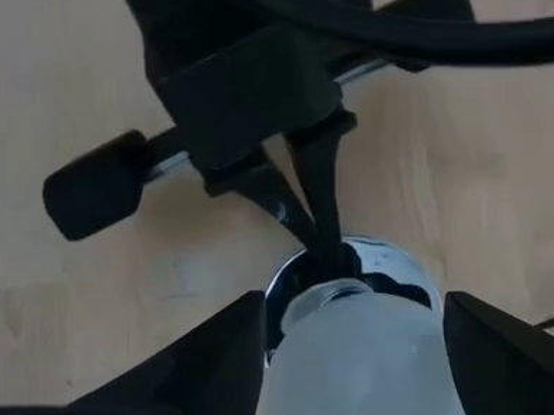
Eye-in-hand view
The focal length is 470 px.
The spot at pixel [88, 269] vs the spot at pixel [548, 387]: is the first one farther from the camera? (Y/N)
Answer: Y
Which is farther out, the spot at pixel [398, 122] or the spot at pixel [468, 299]? Answer in a sentence.
Answer: Comparing the spot at pixel [468, 299] and the spot at pixel [398, 122], the more distant object is the spot at pixel [398, 122].
Is the spot at pixel [538, 222] out past 20 centimetres from the camera? (Y/N)
Answer: Y
How distant is the spot at pixel [548, 387] from the spot at pixel [468, 299]? A rough figure will do. Answer in a sentence.
Answer: The actual distance between the spot at pixel [468, 299] and the spot at pixel [548, 387] is close to 4 centimetres.
Checking: how far is the spot at pixel [72, 274] from my camera right now? A rough figure will do. Answer in a sentence.
Answer: As far as I can tell, the spot at pixel [72, 274] is 27 centimetres from the camera.
Depth estimate for the spot at pixel [540, 387], please. A rough figure will do. Answer in a sentence.
Answer: Along the camera's viewing axis, the spot at pixel [540, 387] is 6 centimetres out.
how far the spot at pixel [88, 269] from the spot at pixel [540, 387]
A rough figure will do. Answer in a sentence.
Answer: The segment joining the spot at pixel [88, 269] and the spot at pixel [540, 387] has a length of 25 centimetres.
